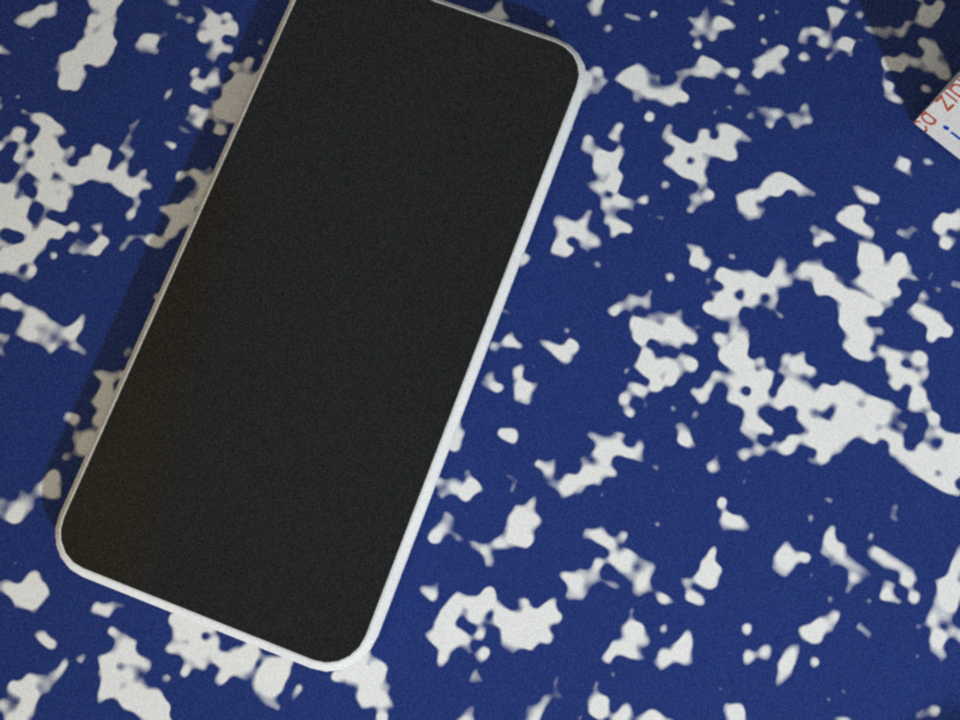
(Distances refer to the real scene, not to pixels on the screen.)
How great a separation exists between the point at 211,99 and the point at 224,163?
23 millimetres

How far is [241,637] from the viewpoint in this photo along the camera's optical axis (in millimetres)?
204

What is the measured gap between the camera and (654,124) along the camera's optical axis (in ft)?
0.760

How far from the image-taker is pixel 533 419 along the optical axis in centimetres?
21.9

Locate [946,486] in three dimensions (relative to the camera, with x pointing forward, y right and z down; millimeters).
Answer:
(214, 106, 29)

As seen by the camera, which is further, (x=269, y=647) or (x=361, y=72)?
(x=361, y=72)

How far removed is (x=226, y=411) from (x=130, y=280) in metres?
0.043

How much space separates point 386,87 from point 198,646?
13.6 cm

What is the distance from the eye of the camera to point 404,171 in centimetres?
22.2

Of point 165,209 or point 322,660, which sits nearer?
point 322,660

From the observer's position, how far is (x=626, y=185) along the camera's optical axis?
0.229 metres

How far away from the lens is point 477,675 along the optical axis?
0.208 m

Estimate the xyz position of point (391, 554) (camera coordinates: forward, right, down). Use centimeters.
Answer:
(20.5, -1.9, 4.2)

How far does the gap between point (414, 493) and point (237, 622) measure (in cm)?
4.7

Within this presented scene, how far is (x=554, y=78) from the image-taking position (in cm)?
22.5

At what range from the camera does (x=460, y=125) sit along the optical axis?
0.733ft
